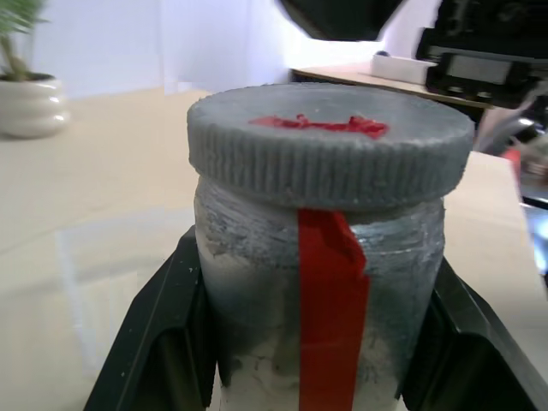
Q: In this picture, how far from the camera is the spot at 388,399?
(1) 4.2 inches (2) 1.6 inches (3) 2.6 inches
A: 3
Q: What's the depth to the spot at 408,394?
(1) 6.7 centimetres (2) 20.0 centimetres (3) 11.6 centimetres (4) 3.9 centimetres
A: 1
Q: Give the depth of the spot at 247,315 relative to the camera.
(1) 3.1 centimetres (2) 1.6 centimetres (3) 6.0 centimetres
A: 3
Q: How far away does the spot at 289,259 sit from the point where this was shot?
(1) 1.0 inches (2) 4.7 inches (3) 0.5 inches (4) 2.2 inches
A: 4
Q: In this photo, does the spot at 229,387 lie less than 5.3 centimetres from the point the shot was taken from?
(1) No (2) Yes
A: 1
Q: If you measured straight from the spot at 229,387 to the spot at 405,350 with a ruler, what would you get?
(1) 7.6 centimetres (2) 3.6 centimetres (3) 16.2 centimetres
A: 2
